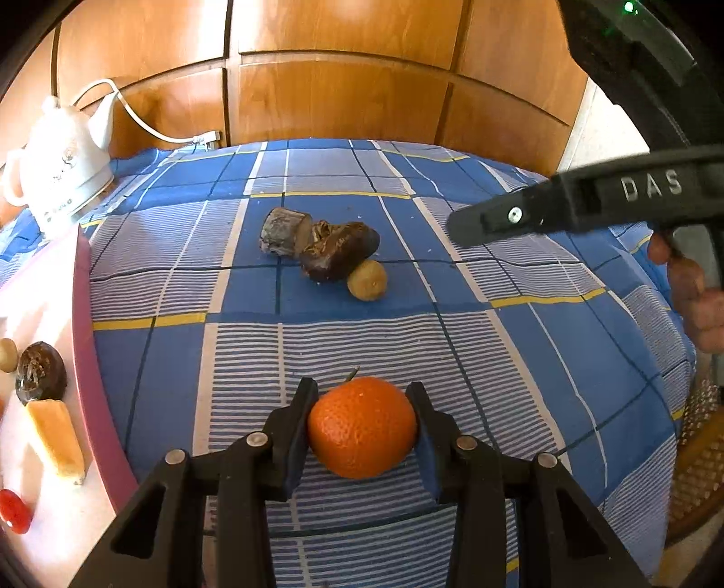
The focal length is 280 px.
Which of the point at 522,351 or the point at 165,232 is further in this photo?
the point at 165,232

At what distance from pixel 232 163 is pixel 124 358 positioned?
29.1 centimetres

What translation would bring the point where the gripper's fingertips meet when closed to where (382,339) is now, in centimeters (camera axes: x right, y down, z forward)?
(1.2, -2.2, 1.9)

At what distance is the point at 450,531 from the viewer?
0.276 feet

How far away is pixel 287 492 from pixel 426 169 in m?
0.393

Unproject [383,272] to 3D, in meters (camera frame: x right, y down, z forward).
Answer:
(0.014, -0.025, 0.161)

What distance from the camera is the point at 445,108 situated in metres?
0.400

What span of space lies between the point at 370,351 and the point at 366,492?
7.1 centimetres

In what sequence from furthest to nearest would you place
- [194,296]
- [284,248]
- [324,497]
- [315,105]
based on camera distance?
[315,105]
[284,248]
[194,296]
[324,497]

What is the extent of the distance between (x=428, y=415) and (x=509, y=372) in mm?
82

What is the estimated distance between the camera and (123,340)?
120 millimetres

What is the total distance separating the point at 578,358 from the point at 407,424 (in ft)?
0.513

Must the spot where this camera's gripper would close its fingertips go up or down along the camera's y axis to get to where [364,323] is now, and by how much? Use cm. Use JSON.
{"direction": "up", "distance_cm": 3.0}

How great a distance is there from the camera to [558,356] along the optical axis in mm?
153

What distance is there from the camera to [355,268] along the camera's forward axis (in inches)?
6.15

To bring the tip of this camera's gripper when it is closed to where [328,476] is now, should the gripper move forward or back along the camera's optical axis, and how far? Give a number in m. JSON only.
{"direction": "back", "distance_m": 0.033}

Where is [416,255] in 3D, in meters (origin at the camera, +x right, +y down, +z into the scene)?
(0.043, -0.045, 0.205)

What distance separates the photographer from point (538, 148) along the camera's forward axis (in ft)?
1.564

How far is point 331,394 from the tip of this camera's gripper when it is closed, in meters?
0.039

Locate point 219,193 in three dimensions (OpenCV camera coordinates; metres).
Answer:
(-0.143, -0.124, 0.238)

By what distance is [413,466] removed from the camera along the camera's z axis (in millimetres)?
104

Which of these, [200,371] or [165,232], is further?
[165,232]

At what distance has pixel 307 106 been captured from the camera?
361mm

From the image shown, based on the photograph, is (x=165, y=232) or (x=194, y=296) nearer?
(x=194, y=296)

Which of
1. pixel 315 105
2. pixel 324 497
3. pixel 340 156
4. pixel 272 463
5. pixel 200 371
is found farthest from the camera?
pixel 315 105

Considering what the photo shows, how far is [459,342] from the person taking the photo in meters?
0.153

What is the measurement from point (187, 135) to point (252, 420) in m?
0.489
